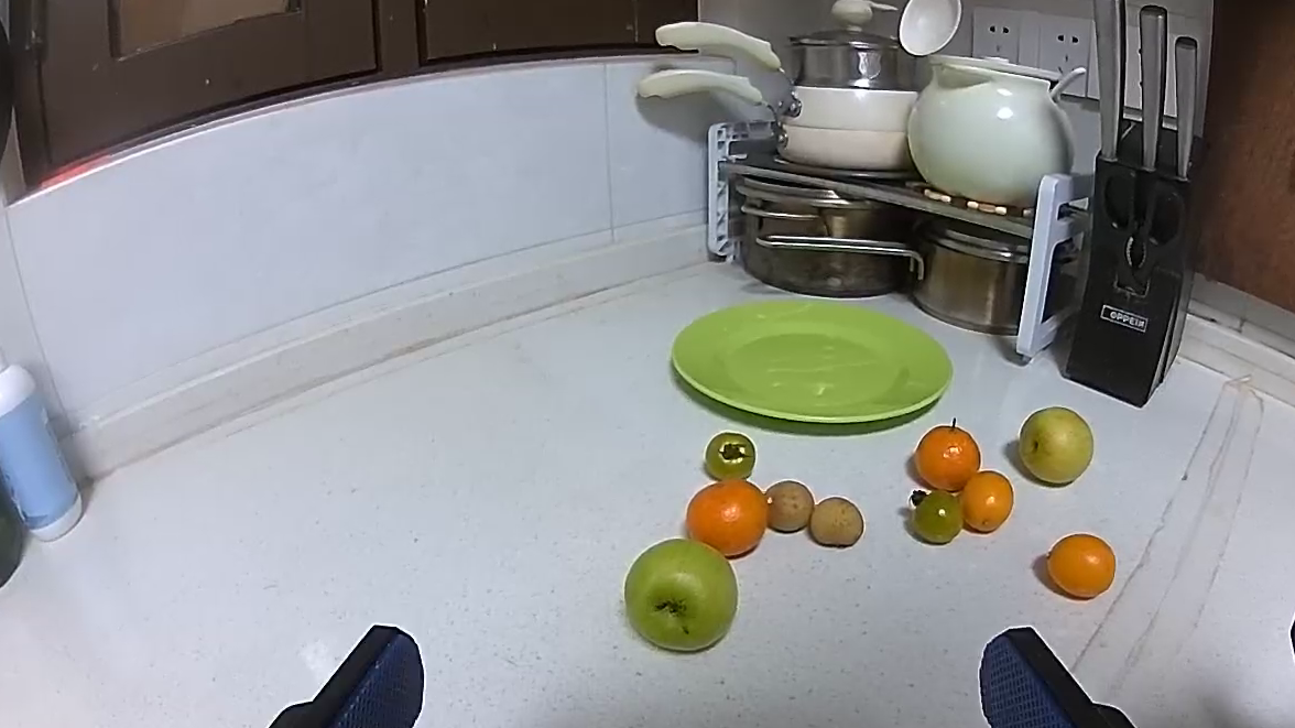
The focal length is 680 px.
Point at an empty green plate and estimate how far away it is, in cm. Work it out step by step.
Position in the image: (812, 365)
Endpoints: (668, 361), (952, 372)
Span in pixels = √((952 - 668)² + (372 - 361)²) = 284 px
Actual span ≈ 21.8 cm
Depth = focal length × actual span / span in pixels = 680 × 21.8 / 284 = 52.2 cm
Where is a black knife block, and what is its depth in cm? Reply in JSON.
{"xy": [1134, 310], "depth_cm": 46.6}
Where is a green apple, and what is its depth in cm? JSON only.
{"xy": [679, 596], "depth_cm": 27.5}
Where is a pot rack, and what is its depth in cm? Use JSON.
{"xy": [1044, 243], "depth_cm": 48.0}
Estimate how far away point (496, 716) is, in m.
0.26
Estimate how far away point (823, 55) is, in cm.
60.4
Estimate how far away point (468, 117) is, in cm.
54.8
